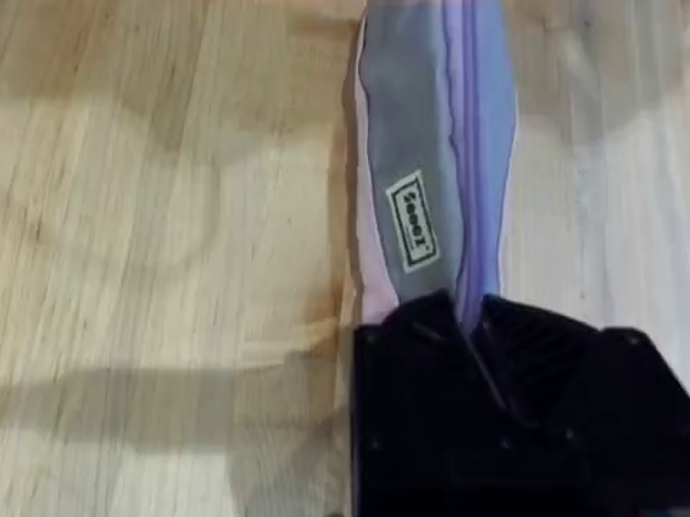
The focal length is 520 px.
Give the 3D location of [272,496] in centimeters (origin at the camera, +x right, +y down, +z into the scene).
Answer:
(-3.2, 10.6, 23.3)

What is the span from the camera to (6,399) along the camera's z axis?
0.723ft

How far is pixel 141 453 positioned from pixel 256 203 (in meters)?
0.129

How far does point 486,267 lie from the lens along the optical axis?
193mm

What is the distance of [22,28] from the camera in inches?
10.54

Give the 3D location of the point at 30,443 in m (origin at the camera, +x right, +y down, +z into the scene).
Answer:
(-0.132, 0.078, 0.218)

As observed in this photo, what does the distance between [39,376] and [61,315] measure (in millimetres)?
28

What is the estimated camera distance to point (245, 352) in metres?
0.248

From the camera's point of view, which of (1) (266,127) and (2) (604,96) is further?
(2) (604,96)

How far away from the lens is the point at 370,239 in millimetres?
273

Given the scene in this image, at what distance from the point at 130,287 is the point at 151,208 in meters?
0.041

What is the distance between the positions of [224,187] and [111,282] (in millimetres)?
72

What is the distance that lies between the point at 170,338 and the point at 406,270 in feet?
0.375

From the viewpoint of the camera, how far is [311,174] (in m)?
0.281

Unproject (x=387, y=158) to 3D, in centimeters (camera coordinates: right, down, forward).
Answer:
(1.8, -4.1, 21.8)

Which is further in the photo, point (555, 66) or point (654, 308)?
point (555, 66)

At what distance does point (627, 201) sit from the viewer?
0.324 metres

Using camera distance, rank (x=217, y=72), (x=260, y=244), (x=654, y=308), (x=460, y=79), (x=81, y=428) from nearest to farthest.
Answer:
(x=460, y=79) → (x=81, y=428) → (x=260, y=244) → (x=217, y=72) → (x=654, y=308)

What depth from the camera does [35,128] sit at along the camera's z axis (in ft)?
0.837

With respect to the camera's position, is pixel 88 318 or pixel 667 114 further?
pixel 667 114

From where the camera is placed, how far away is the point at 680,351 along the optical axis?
11.93 inches

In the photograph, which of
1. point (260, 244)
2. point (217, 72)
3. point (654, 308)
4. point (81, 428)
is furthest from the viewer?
point (654, 308)

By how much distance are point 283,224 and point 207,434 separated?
0.107m
